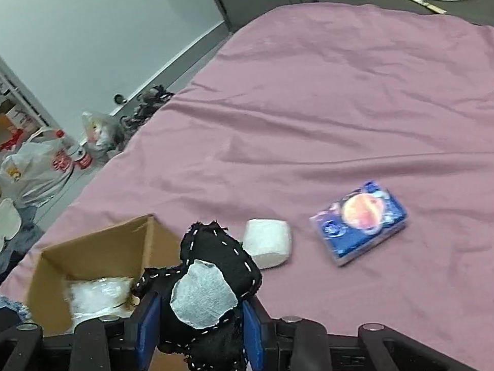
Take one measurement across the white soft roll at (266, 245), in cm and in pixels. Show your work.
Actual size ≈ 4.5 cm
Edges: (266, 219), (266, 268)
Size in pixels = 268 - 219 = 49 px
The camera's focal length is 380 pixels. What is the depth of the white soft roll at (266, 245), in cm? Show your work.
Distance from the camera = focal length × actual size / size in pixels = 380 × 4.5 / 49 = 34.9 cm
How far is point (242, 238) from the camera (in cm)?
36.6
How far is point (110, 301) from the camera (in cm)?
37.8
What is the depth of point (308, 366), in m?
0.073
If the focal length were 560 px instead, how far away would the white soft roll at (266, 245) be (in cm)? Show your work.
Distance from the camera = focal length × actual size / size in pixels = 560 × 4.5 / 49 = 51.4 cm
